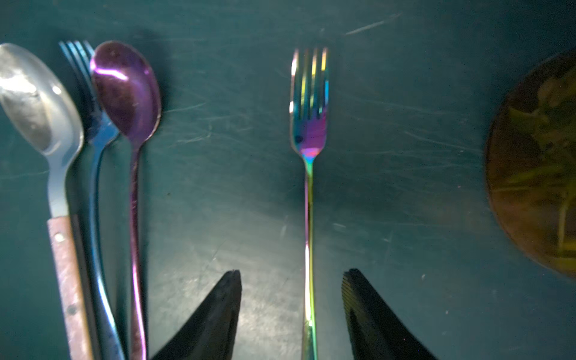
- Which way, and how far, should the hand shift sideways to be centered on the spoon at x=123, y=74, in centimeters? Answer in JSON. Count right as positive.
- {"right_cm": -10.3}
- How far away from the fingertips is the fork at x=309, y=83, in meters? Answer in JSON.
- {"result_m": 0.120}
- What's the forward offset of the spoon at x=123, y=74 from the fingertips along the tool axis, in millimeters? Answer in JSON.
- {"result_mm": 70}
